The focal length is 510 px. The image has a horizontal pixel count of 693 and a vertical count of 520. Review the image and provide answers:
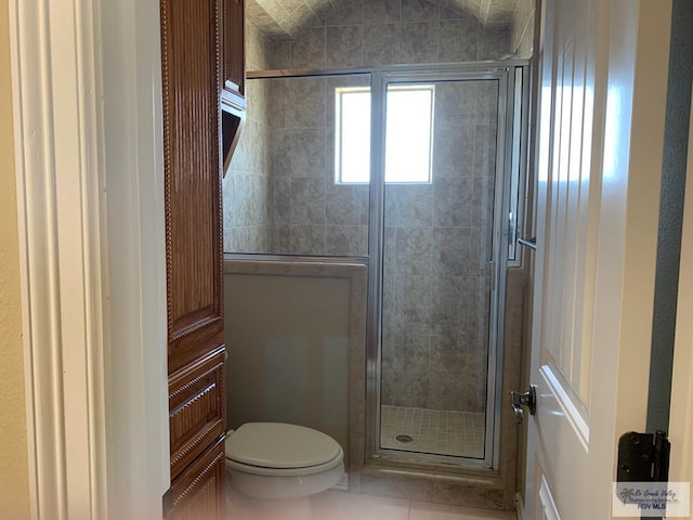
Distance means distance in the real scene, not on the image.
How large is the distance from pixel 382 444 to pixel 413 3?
253 cm

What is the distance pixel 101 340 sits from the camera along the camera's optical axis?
0.53 m

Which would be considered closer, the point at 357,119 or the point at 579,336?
the point at 579,336

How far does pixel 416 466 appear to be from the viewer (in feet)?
7.76

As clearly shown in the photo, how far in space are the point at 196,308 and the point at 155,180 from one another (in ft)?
1.52

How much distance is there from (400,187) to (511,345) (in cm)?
122

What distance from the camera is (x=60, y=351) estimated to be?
1.73 ft

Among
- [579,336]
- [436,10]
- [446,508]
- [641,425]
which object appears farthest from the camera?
[436,10]

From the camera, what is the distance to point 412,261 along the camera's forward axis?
3.07 metres

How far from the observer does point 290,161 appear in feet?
10.5

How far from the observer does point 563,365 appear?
3.12 feet

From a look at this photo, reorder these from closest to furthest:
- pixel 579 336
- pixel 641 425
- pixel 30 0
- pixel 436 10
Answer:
pixel 30 0
pixel 641 425
pixel 579 336
pixel 436 10

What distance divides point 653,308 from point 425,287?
8.08 ft

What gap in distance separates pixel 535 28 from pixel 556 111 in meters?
1.21

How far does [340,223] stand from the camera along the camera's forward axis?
3.20 metres

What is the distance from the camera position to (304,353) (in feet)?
7.76

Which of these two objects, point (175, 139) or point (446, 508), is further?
point (446, 508)

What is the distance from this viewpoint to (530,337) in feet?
6.82

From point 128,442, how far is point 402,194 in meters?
2.61

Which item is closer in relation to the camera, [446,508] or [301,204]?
[446,508]

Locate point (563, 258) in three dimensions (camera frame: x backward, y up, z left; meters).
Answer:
(-0.97, 0.00, -0.41)

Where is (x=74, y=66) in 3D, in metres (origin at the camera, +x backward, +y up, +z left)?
(-0.50, 0.19, 0.27)

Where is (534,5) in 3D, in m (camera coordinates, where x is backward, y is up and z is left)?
(-2.15, 1.08, -0.80)
